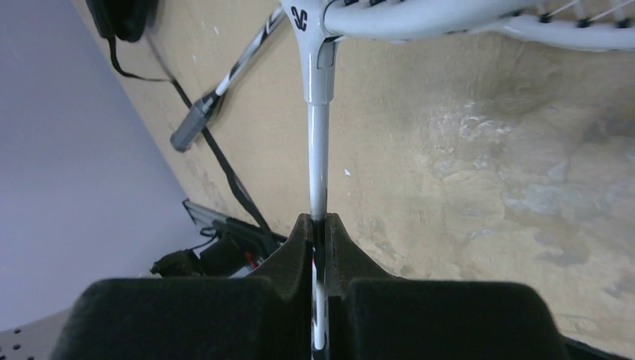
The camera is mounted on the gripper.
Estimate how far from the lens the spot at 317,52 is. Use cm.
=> Approximately 8.8 cm.
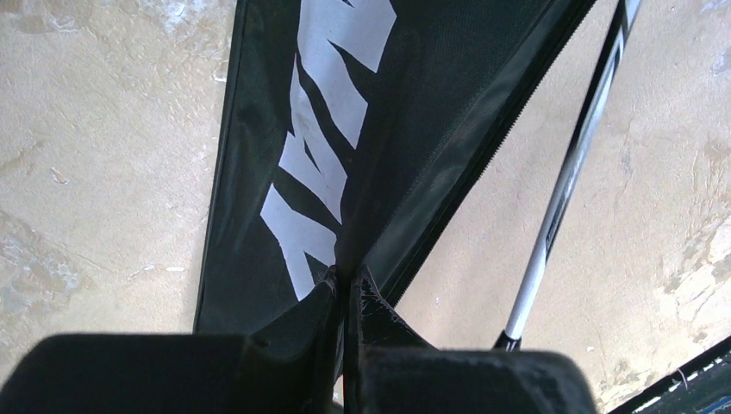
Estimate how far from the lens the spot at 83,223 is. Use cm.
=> Approximately 19.4 cm.
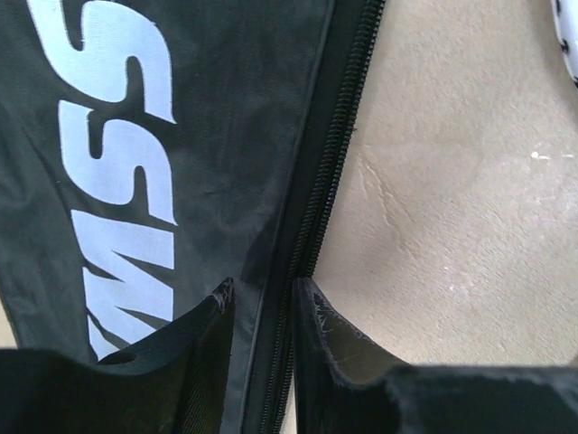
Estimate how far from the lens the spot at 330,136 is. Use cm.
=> Approximately 13.1 cm.
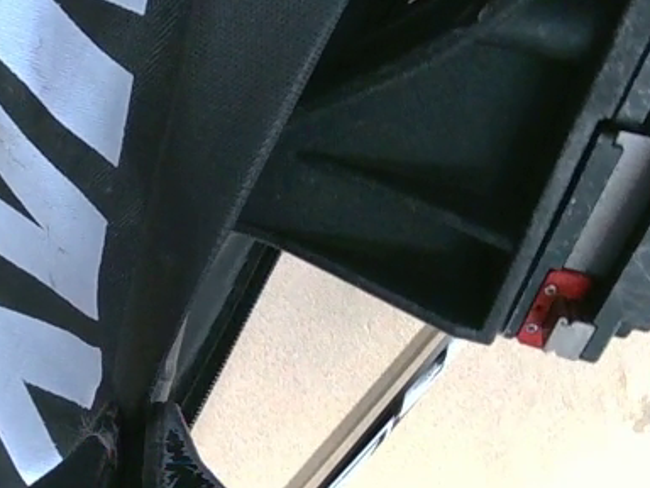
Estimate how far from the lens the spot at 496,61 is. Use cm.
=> Approximately 14.3 cm.
